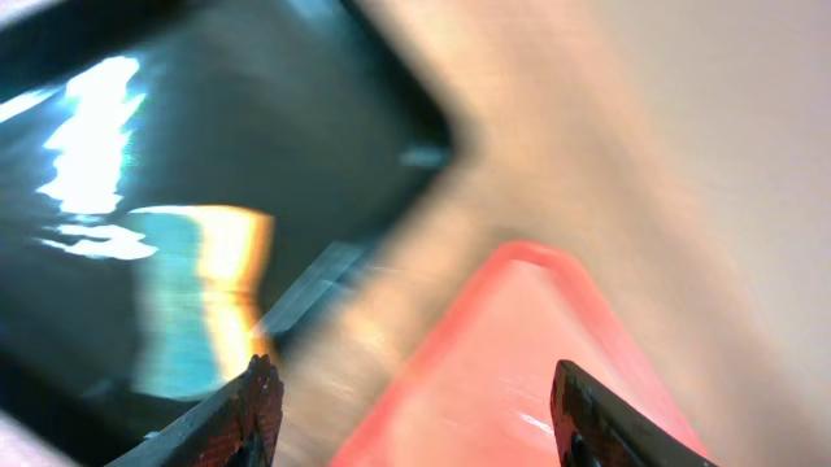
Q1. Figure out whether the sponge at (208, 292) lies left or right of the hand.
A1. That's left.

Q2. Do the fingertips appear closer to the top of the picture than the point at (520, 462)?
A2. Yes.

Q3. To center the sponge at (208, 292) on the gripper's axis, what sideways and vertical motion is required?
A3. Go 11.4 cm left and 5.8 cm down.

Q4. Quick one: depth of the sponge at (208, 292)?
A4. Its depth is about 23.2 cm.

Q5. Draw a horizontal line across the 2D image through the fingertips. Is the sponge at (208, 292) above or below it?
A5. The sponge at (208, 292) appears above the fingertips in the 2D image.

